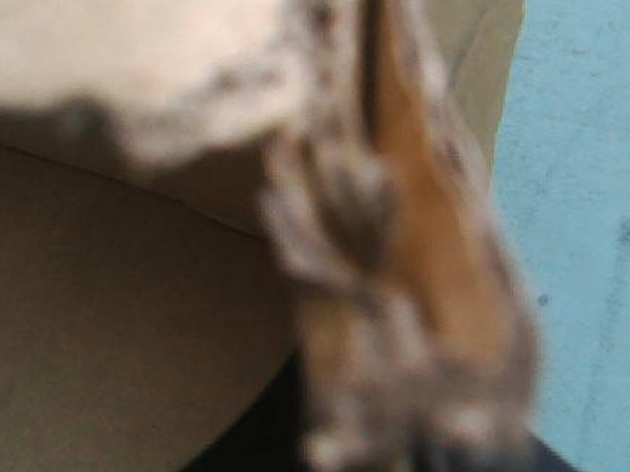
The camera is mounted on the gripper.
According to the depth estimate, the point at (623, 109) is 25.0 cm from the camera.
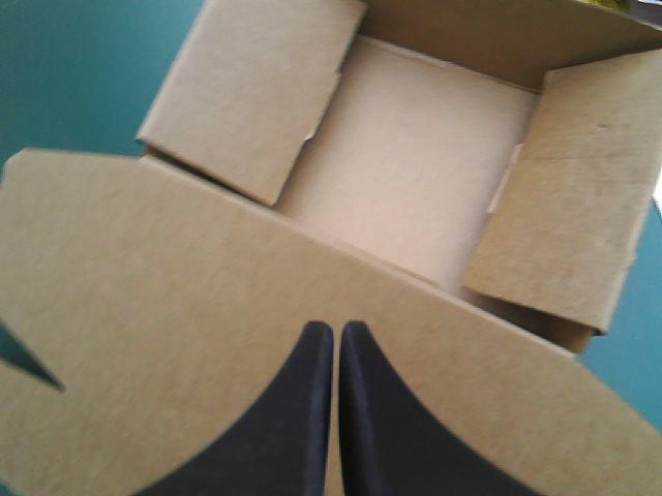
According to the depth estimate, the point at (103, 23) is 48.2 cm from the camera.
